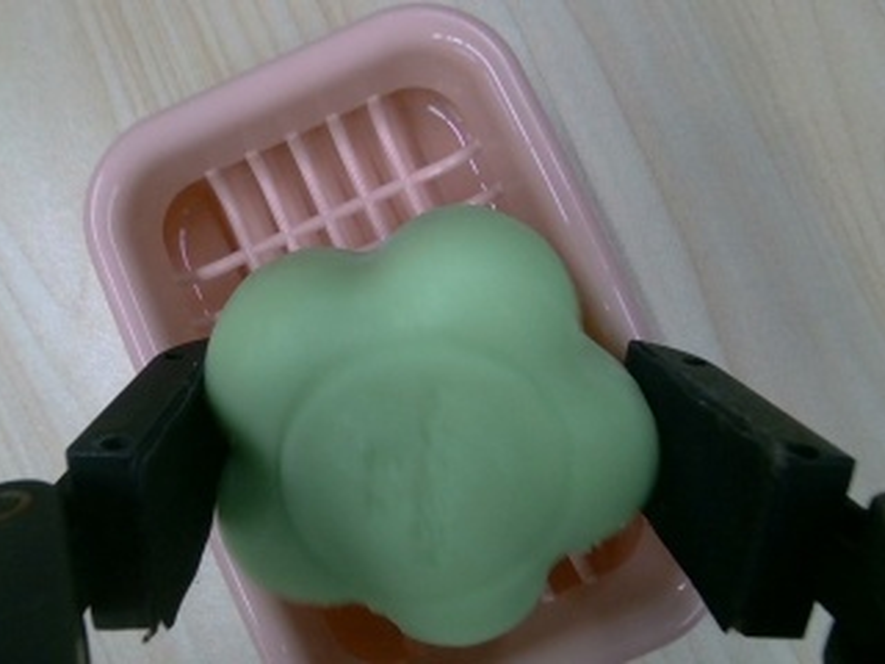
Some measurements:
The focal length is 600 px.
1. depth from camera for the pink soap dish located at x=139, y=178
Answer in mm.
105 millimetres or so.
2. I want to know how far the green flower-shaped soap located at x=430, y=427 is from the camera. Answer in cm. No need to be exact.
The depth is 7 centimetres.
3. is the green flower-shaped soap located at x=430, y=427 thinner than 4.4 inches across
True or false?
True
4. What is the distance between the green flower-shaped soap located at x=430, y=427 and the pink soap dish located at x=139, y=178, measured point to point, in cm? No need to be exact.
About 7 centimetres apart.
